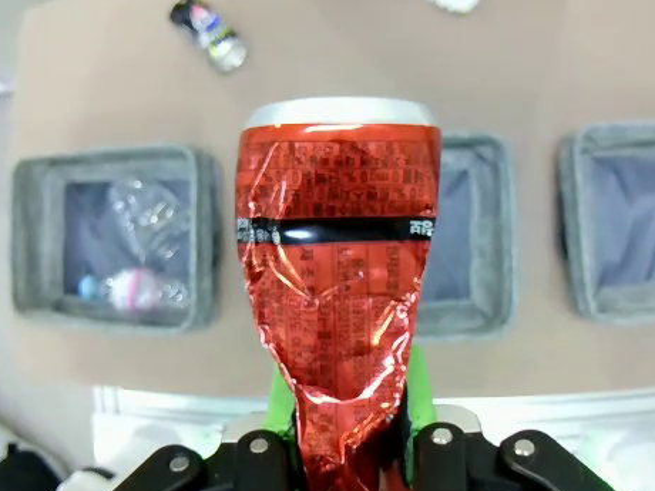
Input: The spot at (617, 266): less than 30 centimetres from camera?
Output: No.
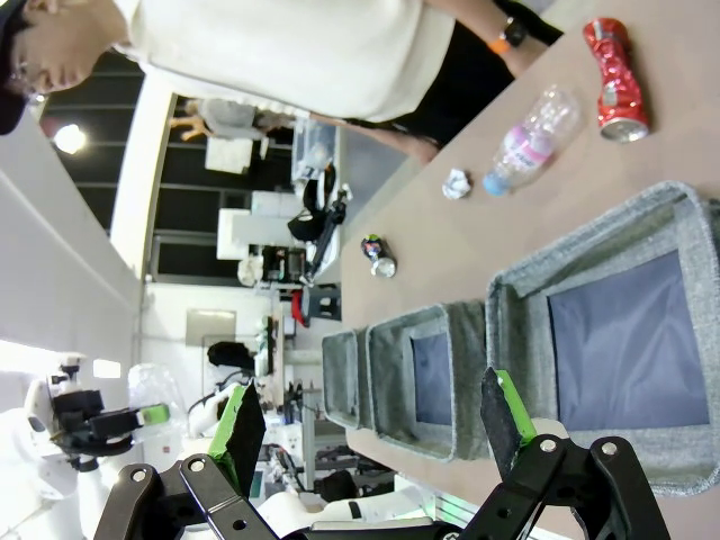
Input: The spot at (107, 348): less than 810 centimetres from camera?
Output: Yes.
